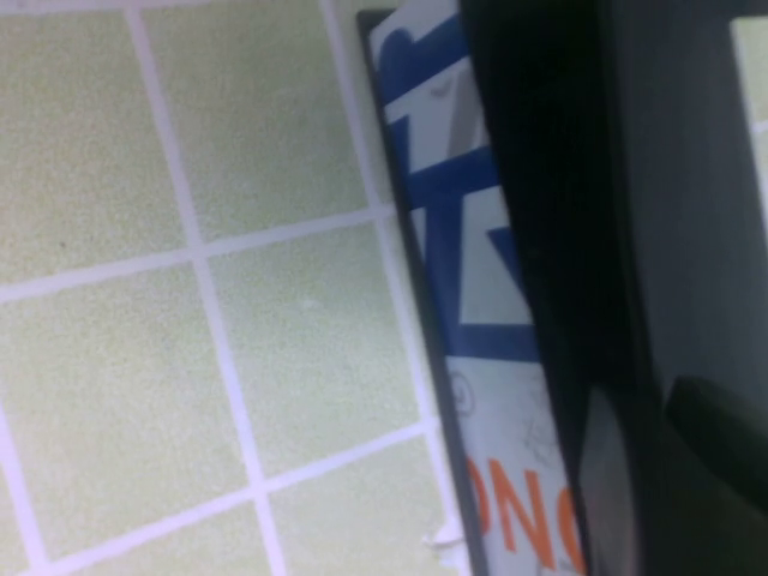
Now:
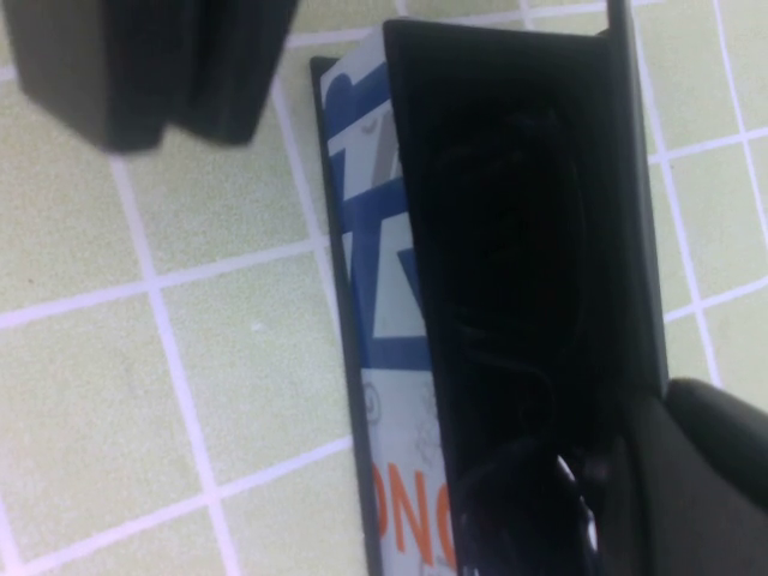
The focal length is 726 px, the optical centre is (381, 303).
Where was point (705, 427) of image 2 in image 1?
on the gripper
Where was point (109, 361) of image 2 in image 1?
[149, 337]
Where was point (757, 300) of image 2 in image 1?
out of view
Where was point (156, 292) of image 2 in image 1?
[202, 261]
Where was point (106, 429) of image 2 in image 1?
[144, 412]
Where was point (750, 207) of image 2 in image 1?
out of view
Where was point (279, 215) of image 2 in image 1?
[336, 179]
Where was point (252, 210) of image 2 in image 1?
[308, 173]
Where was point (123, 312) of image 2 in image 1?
[164, 283]
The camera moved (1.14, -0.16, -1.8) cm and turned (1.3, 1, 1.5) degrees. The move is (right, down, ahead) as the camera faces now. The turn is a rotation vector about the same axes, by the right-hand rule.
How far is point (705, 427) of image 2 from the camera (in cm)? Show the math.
Match in image 1: it moves with the camera, so can't triangulate
Estimated depth ~ 9.7 cm
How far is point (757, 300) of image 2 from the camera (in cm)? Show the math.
Match in image 1: out of view, so can't triangulate
Estimated depth ~ 24.5 cm
